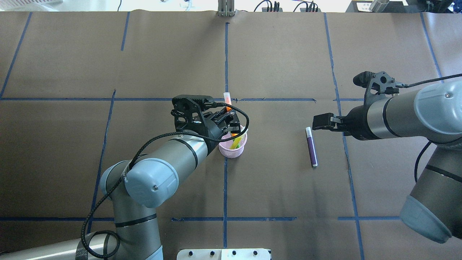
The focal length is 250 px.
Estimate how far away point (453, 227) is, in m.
0.40
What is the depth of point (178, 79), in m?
0.93
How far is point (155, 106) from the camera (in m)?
0.89
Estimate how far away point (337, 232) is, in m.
0.74
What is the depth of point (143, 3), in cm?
119.6
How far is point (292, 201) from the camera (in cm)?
77.7
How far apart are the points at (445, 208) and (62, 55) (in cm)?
120.1
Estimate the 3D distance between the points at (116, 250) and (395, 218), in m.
0.77
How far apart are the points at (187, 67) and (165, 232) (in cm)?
56.9
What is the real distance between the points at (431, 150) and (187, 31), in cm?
96.8
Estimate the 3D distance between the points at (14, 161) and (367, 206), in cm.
111.9
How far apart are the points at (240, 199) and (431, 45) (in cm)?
95.1
